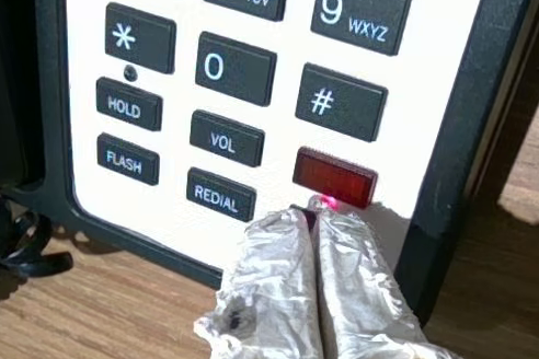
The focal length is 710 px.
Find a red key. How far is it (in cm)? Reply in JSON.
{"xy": [334, 177], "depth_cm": 12.4}
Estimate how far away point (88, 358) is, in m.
0.222
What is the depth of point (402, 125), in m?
0.115
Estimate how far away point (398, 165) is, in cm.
11.9
